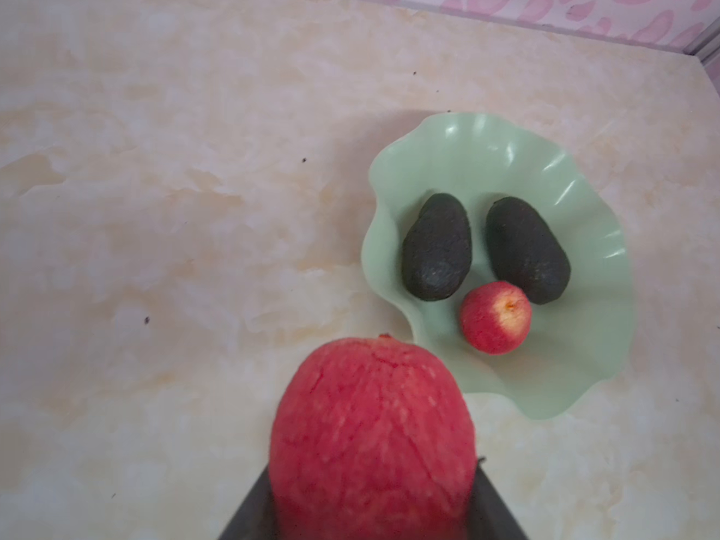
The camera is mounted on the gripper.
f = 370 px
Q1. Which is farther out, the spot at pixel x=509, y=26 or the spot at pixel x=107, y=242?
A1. The spot at pixel x=509, y=26 is farther.

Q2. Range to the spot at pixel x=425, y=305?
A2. 29.6 centimetres or so.

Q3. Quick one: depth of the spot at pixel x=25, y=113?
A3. Looks like 28.3 centimetres.

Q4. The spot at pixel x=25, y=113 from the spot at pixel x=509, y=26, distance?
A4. Estimated: 51.5 centimetres.

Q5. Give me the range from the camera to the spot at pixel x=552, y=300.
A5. I'd say 29.4 centimetres.

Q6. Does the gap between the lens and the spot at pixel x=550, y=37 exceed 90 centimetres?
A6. no

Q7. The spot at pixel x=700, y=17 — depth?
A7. 54.6 centimetres from the camera.

